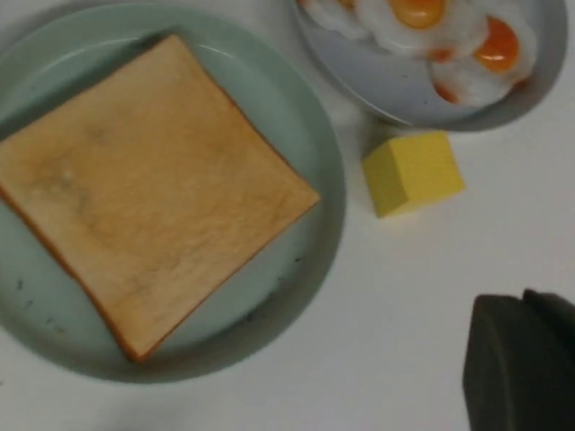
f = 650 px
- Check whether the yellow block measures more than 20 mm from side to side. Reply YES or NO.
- YES
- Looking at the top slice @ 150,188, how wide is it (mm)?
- roughly 113 mm
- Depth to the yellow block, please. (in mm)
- roughly 326 mm
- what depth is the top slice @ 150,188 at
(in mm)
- roughly 303 mm
